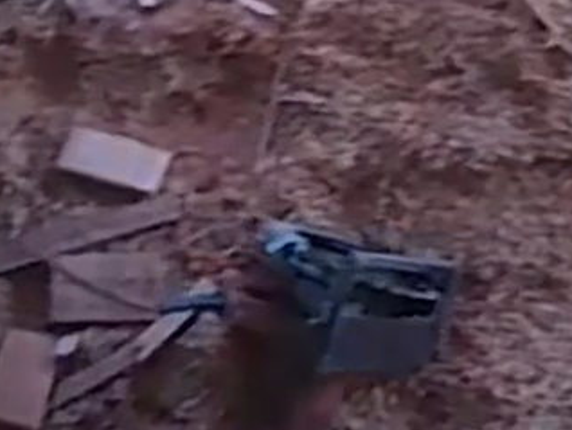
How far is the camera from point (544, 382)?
1.473 meters

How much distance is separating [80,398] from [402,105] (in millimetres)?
523

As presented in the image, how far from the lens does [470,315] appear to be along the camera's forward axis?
154.3 cm

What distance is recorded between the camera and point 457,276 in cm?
151.9

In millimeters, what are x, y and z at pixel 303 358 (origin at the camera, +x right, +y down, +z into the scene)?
(18, 154, 1362)

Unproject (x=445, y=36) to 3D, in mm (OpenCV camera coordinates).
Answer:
(190, -213, 1504)

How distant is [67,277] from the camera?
1509mm

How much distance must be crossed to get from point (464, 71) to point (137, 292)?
47.9cm

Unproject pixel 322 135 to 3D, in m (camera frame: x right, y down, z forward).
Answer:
(0.045, -0.098, 1.551)

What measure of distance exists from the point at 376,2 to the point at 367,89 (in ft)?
0.344

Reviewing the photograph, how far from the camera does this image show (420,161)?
1497mm

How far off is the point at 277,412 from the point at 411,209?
1.032 ft

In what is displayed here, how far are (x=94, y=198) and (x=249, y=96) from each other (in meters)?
0.237

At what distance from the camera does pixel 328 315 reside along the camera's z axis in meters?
1.296

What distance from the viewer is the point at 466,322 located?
1.539m

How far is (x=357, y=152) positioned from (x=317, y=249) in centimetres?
21.3

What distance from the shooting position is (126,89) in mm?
1637

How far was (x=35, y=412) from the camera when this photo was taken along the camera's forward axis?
1493mm
